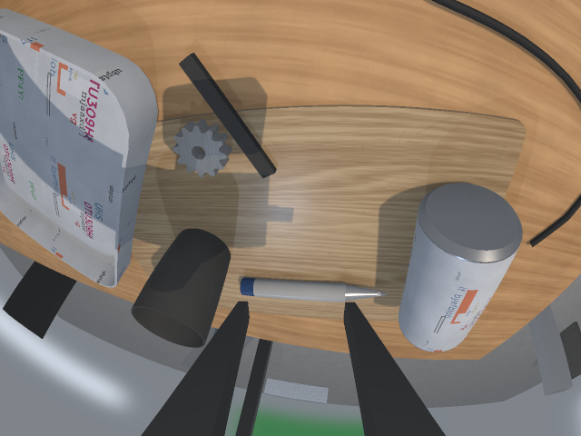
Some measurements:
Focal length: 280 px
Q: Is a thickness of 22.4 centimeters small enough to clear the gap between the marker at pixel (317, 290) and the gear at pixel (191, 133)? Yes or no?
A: No
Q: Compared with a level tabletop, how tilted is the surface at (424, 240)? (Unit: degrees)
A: Approx. 72 deg
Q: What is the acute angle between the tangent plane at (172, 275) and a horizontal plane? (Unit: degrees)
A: Approx. 88 deg
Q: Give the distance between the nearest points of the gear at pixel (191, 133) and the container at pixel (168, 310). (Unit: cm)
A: Approx. 6.2 centimeters
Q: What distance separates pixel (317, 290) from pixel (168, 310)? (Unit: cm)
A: Approx. 12.7 centimeters
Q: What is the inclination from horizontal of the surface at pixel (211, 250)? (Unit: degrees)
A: Approx. 85 deg
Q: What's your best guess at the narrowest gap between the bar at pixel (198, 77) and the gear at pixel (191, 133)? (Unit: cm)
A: Approx. 0.5 centimeters
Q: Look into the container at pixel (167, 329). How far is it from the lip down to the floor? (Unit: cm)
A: Approx. 7.9 centimeters
